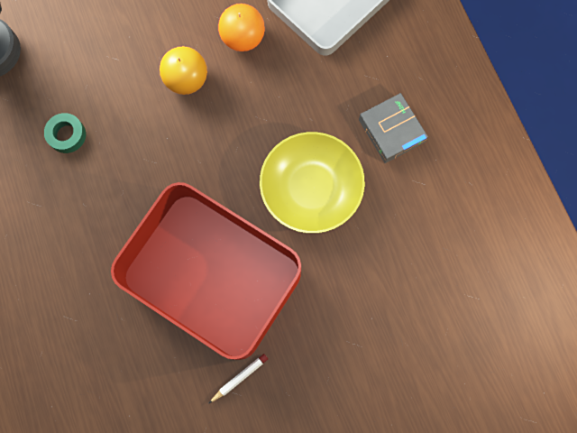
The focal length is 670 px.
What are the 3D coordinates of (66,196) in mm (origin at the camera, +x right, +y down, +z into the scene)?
(-336, -31, 1006)

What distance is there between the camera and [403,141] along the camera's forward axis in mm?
991

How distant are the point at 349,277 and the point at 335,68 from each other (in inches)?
13.03

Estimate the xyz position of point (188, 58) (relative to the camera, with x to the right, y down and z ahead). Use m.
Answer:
(-0.147, -0.234, 0.984)

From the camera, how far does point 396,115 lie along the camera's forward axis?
39.39 inches

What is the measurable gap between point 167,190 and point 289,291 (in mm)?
223

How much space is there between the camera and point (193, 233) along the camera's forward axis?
987mm

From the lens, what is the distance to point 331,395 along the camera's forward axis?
3.068 feet

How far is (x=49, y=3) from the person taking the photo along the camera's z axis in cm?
107.9

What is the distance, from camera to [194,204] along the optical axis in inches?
39.25

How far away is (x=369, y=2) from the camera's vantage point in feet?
3.505

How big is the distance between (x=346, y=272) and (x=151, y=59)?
456mm

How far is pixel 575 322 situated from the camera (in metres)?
0.953

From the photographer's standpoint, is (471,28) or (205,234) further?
(471,28)

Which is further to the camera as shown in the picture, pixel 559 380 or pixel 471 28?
pixel 471 28

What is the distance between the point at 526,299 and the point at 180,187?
0.522 metres
